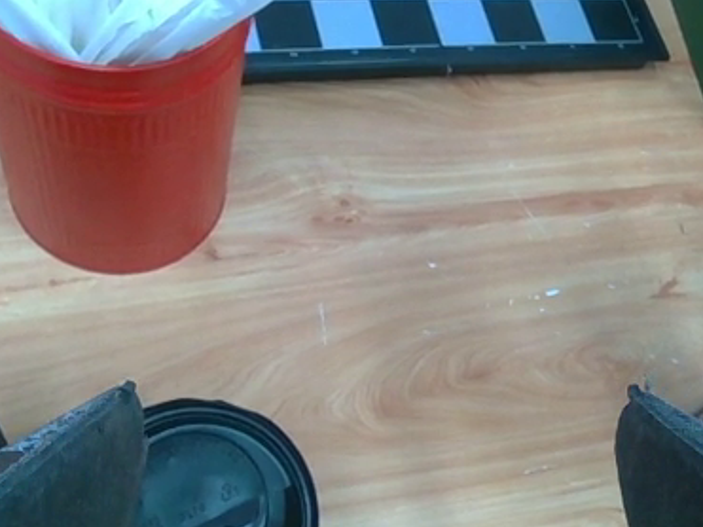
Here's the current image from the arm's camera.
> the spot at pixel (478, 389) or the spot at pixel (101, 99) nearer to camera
The spot at pixel (101, 99).
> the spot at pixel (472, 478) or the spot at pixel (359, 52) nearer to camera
The spot at pixel (472, 478).
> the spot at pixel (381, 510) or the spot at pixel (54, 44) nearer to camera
The spot at pixel (54, 44).
